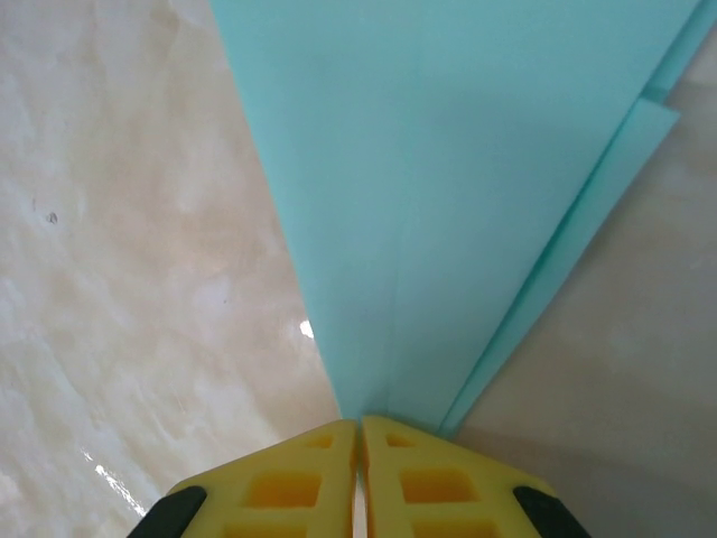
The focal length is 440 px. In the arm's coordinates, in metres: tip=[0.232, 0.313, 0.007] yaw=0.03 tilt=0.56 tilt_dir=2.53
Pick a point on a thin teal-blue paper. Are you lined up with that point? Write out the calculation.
Thin teal-blue paper: pixel (431, 135)
Where the gripper would land: (362, 439)
Gap right in the picture ≈ 0.016 m
Gap up in the picture ≈ 0.061 m
Picture right, in the arm's axes = (cos(yaw), sin(yaw)) = (cos(0.03), sin(0.03)) = (1.000, 0.030)
Picture up, in the arm's axes = (-sin(yaw), cos(yaw)) = (-0.030, 1.000)
Move = gap right × picture right + gap up × picture up = 0.016 × (1.000, 0.030) + 0.061 × (-0.030, 1.000) = (0.014, 0.061) m
Target = tip + move = (0.232, 0.313) + (0.014, 0.061) = (0.246, 0.374) m
Length of the move = √(0.014² + 0.061²) = 0.063 m
Lined up (within 0.02 m)? 0.063 ≥ 0.02, so no
